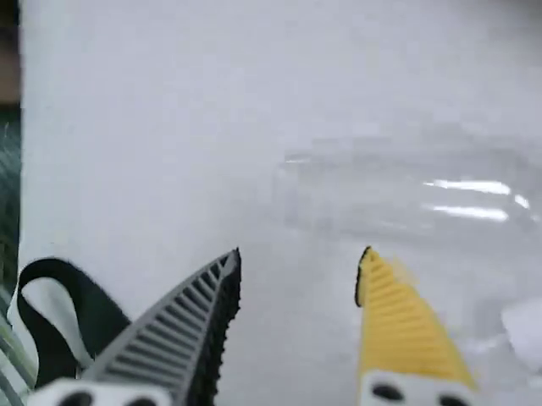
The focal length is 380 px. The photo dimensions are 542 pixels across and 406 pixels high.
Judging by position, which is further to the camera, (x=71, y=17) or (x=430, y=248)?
(x=71, y=17)

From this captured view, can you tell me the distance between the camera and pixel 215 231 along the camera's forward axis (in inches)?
9.49

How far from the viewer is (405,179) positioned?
0.558ft

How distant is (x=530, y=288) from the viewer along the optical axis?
156 mm

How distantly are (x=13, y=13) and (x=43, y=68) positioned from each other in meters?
0.047

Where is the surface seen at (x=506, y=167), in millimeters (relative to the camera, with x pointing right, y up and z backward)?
(91, 14, -149)

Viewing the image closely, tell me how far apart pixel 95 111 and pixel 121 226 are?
0.280 ft

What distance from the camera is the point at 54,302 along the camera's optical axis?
36.8 cm

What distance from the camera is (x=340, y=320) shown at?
210mm

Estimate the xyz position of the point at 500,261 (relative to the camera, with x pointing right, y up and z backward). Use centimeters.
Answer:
(9.5, -2.3, -15.9)

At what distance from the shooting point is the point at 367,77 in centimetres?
16.6

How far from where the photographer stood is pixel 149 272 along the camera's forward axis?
289 millimetres

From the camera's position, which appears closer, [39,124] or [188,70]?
[188,70]

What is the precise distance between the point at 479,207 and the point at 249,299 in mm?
143

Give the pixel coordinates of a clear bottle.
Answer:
(407, 190)

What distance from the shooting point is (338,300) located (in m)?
0.207

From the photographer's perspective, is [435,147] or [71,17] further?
[71,17]
